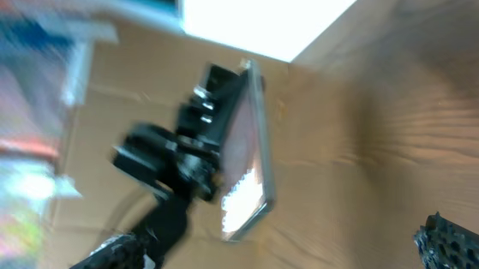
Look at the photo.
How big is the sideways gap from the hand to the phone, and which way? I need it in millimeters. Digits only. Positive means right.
-21
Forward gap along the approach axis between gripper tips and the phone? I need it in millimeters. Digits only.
123
